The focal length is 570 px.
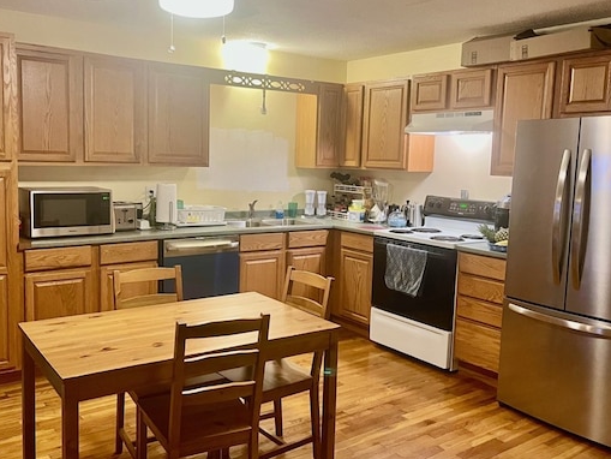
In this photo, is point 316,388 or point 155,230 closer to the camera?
point 316,388

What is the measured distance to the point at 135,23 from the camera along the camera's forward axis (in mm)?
4086

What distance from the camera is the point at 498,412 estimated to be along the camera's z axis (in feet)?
11.4

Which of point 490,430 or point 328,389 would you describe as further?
point 490,430

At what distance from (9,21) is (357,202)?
310 cm

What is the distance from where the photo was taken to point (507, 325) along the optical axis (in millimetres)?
3475

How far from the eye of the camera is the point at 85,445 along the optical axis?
113 inches

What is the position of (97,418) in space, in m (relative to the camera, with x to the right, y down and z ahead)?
(-1.15, 1.05, 3.17)

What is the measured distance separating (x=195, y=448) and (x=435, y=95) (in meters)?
3.30

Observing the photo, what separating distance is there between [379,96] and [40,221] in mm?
2885

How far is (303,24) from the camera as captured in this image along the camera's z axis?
3955mm

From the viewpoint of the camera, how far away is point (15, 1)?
3.56m

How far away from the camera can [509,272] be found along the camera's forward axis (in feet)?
11.2

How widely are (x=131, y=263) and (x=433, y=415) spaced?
7.11ft

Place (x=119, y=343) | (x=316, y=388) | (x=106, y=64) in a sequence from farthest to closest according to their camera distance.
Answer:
(x=106, y=64) → (x=316, y=388) → (x=119, y=343)

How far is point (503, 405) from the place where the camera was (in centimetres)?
353

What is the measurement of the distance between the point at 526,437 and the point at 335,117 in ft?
10.4

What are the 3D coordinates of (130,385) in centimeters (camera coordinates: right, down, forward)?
(-62, 55, 200)

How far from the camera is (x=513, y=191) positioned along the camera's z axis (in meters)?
3.39

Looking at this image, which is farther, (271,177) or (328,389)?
(271,177)

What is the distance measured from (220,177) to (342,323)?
1.65 meters

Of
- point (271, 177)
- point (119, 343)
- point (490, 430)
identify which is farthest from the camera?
point (271, 177)

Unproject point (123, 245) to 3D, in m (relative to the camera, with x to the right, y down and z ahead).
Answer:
(-1.23, 0.11, 3.82)
